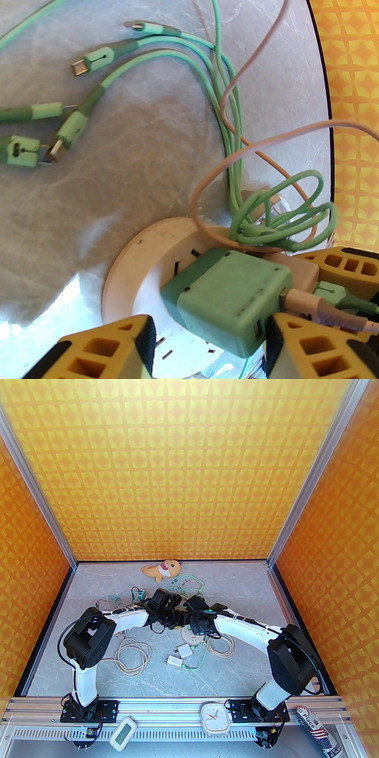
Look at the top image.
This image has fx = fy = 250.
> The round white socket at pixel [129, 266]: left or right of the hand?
Looks like left.
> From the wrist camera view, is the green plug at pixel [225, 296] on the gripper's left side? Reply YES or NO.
NO
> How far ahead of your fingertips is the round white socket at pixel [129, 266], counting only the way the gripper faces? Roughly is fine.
I'd say 2 centimeters.
